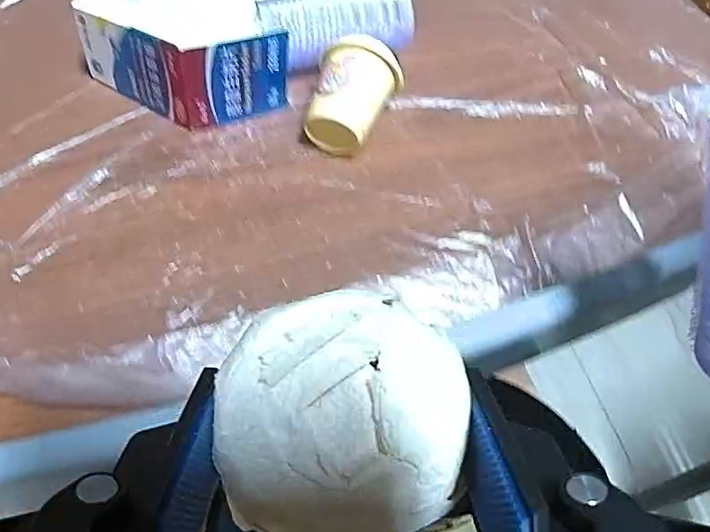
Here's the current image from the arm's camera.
Prompt: Does reaching the crumpled white paper ball with the camera take a longer move than reaching the yellow cup?
Response: no

Prompt: If I push the blue-and-white carton at (182,53) from its right side, will it move away from the centre or toward the centre of the photo?
Response: away from the centre

Prompt: If the camera pans left, will the blue-and-white carton at (182,53) drift toward the middle of the frame?
Response: yes

